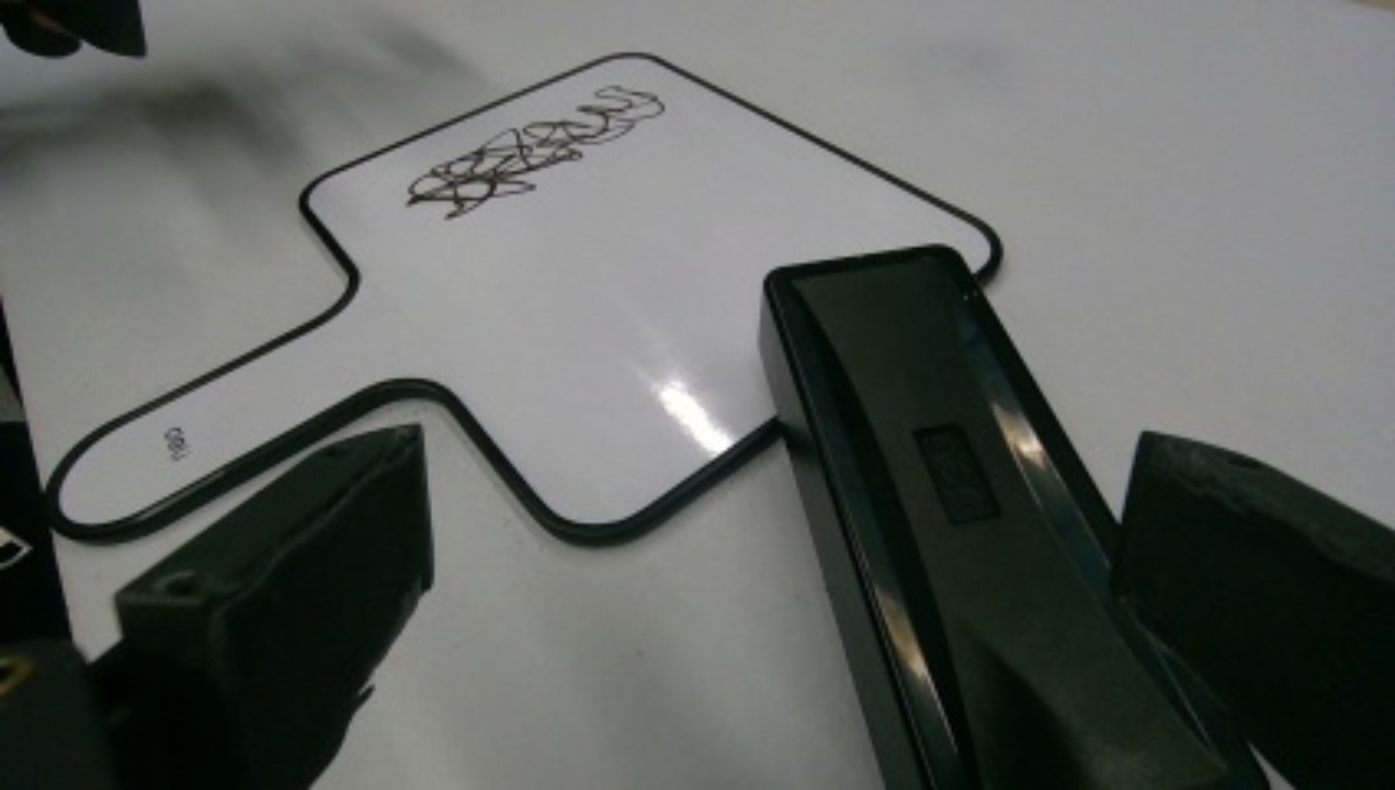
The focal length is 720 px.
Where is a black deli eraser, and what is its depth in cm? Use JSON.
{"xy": [1024, 692], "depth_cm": 10.9}
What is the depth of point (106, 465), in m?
0.187
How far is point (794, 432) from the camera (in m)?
0.156
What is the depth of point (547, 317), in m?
0.211
